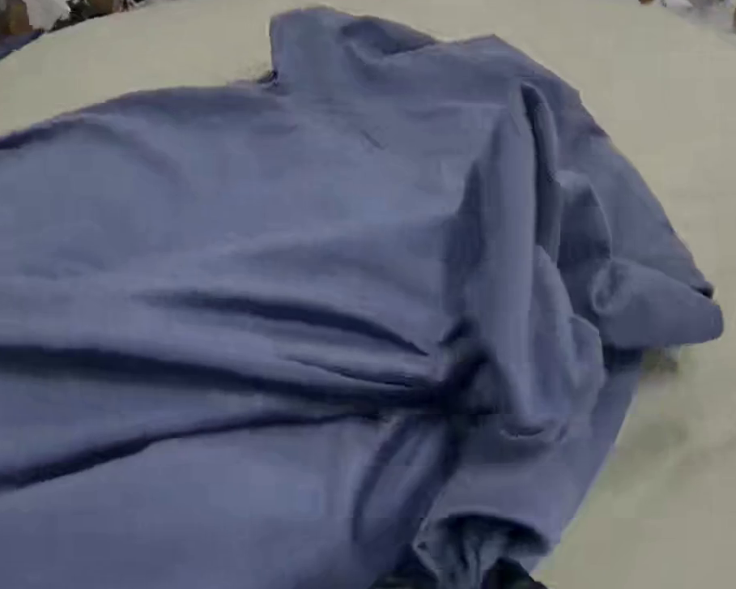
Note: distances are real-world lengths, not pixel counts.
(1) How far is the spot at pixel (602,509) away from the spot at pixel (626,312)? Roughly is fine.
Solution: 6 centimetres
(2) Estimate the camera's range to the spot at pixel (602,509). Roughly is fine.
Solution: 11 centimetres
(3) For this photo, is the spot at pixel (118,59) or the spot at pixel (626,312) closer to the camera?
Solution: The spot at pixel (626,312)
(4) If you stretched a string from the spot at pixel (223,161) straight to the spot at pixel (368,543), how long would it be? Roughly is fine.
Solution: 17 centimetres
